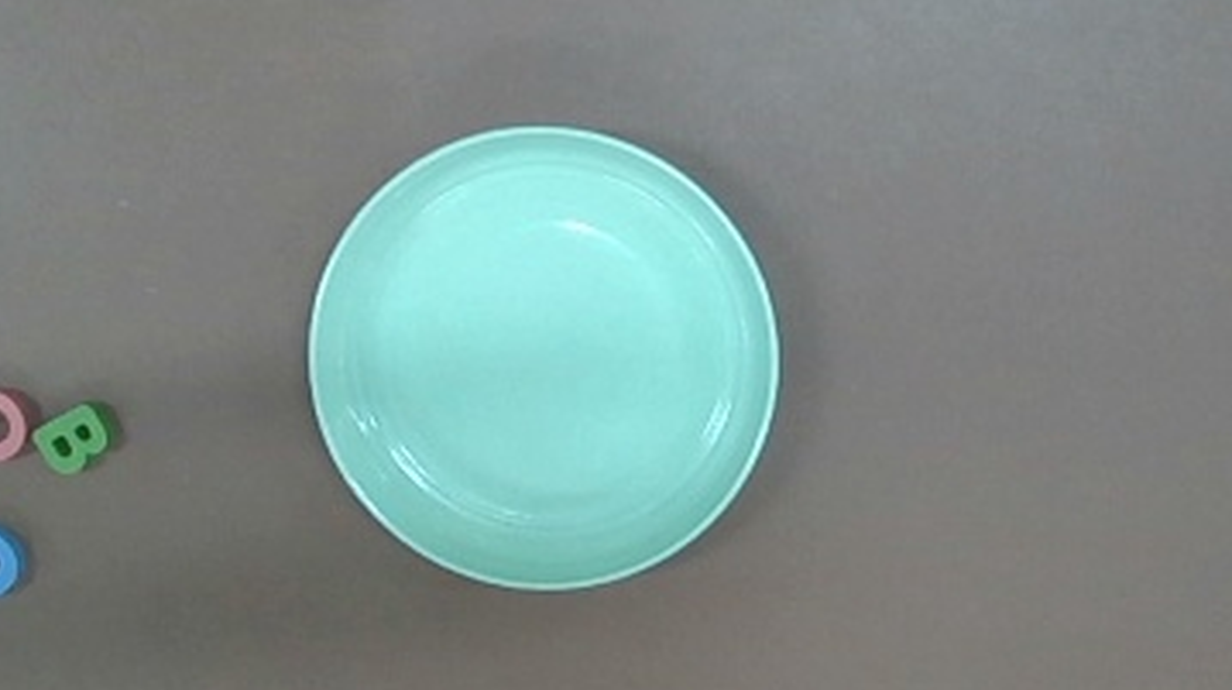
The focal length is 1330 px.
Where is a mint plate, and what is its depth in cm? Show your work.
Location: (543, 362)
Opposite edges: (307, 358), (780, 358)
Size in pixels = 780 − 307 = 473 px
Real size ≈ 19.9 cm
Depth = focal length × real size ÷ size in pixels = 1330 × 19.9 ÷ 473 = 56.0 cm
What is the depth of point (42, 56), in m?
0.565
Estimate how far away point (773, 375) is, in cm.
56.2
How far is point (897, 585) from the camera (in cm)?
60.4
